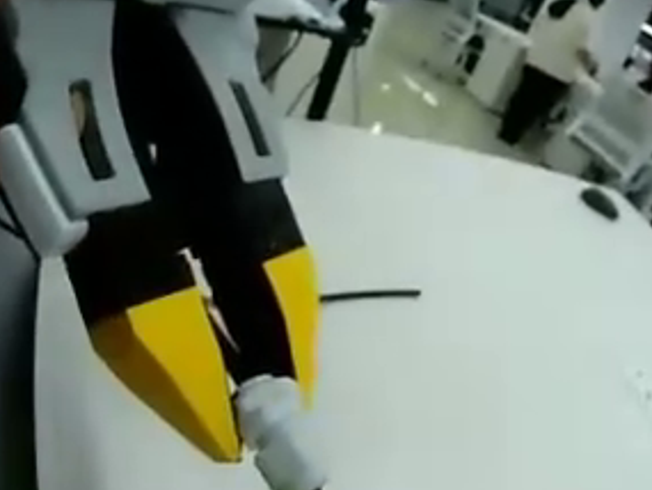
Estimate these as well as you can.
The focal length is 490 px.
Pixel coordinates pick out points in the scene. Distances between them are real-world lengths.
Prompt: How far are the spot at (14,353) and the spot at (479,456) from each other? Answer in a sentence.
Response: The distance from the spot at (14,353) to the spot at (479,456) is 34.5 cm.

Prompt: What depth does the camera see the spot at (14,353) at? Answer in a sentence.
Response: From the lens, the spot at (14,353) is about 27.1 cm away.

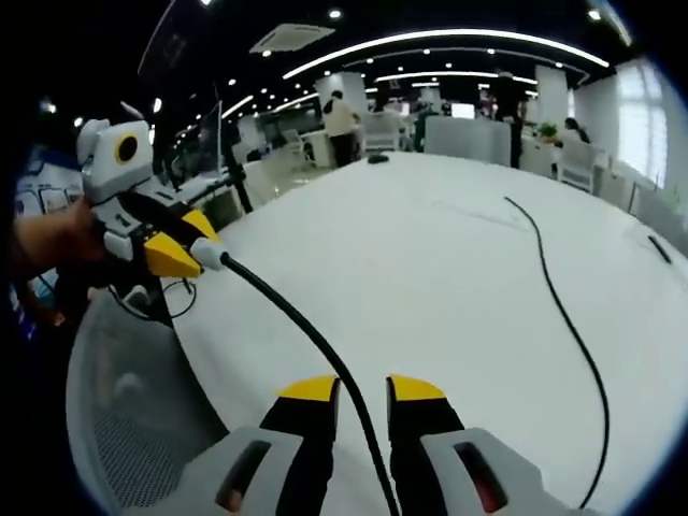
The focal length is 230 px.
Prompt: How far are the spot at (440,342) and the spot at (304,128) from each other? Answer in a sentence.
Response: The distance from the spot at (440,342) to the spot at (304,128) is 621.3 cm.

Prompt: What depth does the camera see the spot at (357,248) at? Answer in a sentence.
Response: From the lens, the spot at (357,248) is about 41.4 cm away.

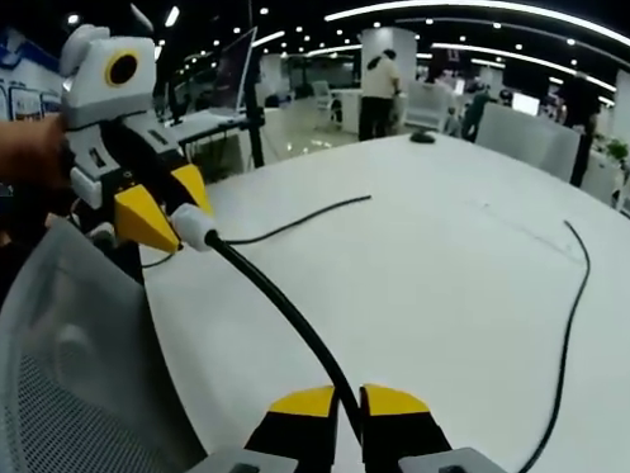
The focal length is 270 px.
Prompt: How far are the spot at (369,160) and the spot at (112,265) from each other? Answer in a sentence.
Response: The distance from the spot at (369,160) to the spot at (112,265) is 66.3 cm.

Prompt: What depth does the camera see the spot at (521,117) at? Answer in a sentence.
Response: From the lens, the spot at (521,117) is about 80.7 cm away.

